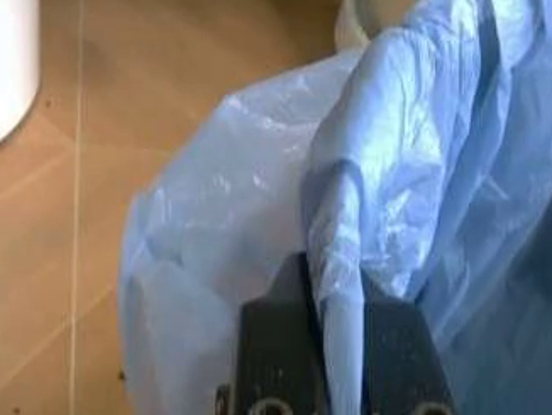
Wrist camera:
### Which one's further back, pixel (44, 110) or pixel (410, 139)?
It would be pixel (44, 110).

### Of pixel (434, 410) and pixel (429, 234), which is a longer way from the camera?
Pixel (429, 234) is further away.

### Can you tell if the blue bag near (534, 166) is closer to the camera than pixel (517, 280)? Return a boolean.
true

### Estimate depth: pixel (107, 26). [inches] Round it.
32 inches.

### From where this photo was taken, how far away is pixel (320, 94) (inches)? Round it.
The depth is 8 inches.

